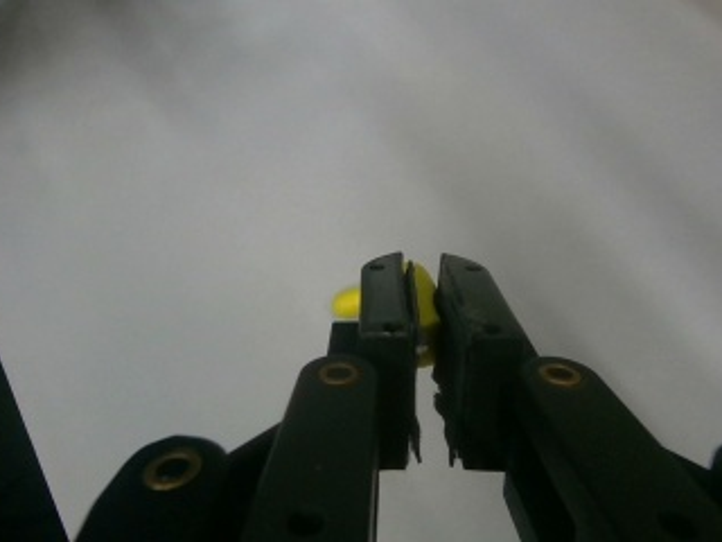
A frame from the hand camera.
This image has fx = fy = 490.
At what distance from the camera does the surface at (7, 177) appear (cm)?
The depth is 24.8 cm.
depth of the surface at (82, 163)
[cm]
24.3 cm or so.
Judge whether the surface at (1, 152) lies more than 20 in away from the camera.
No.
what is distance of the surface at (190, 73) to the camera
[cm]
It's about 24.8 cm away.
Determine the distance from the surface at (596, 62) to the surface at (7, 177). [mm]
roughly 287 mm
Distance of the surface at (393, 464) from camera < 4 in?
Yes.
